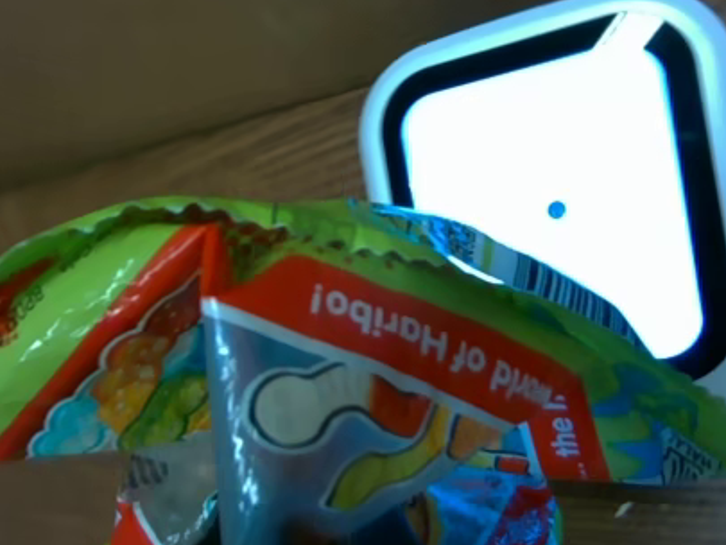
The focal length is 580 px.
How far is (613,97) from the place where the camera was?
140mm

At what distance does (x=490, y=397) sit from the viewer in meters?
0.081

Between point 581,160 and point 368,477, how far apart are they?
4.11 inches

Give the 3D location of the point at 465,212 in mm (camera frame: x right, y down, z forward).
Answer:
(26, -16, 155)

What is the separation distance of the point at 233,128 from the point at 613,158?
0.211m

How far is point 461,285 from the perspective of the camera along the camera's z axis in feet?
0.261

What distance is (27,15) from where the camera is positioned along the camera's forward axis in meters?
0.224

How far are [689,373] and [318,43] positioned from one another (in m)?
0.192

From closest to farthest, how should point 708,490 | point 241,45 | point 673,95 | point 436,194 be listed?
point 673,95 → point 436,194 → point 708,490 → point 241,45

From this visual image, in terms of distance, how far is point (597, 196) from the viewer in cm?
14.3

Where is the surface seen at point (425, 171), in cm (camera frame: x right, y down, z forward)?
(1.6, -2.7, 15.7)

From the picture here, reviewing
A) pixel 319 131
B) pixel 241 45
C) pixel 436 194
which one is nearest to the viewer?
pixel 436 194

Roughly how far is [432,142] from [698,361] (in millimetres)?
80

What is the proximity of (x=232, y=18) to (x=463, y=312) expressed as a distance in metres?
0.202

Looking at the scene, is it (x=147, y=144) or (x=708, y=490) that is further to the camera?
(x=147, y=144)

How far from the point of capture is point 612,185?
0.141 m

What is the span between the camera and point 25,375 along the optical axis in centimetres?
7.5

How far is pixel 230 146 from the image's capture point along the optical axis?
30.0cm

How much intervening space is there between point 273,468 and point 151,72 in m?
0.252

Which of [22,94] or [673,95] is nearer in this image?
[673,95]

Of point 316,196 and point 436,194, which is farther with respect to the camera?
point 316,196

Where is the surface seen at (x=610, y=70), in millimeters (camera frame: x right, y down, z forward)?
(57, -47, 140)

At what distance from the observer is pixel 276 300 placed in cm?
6.8
